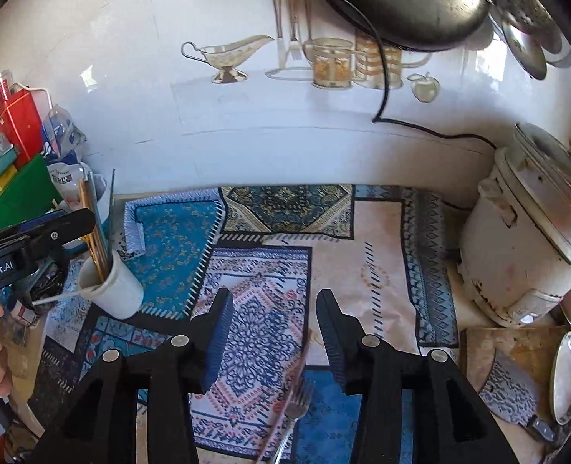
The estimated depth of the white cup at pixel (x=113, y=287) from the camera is 26.7 cm.
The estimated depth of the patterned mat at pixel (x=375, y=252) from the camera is 38.5 cm.
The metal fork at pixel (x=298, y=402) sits 23.7 cm from the camera.
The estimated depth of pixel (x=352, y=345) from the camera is 7.6 cm.
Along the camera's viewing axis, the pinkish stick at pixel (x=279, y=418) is 22.4 cm out.
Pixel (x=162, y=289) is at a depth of 35.3 cm.
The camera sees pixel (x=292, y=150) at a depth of 36.7 cm.
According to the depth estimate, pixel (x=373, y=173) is 37.7 cm from the camera.
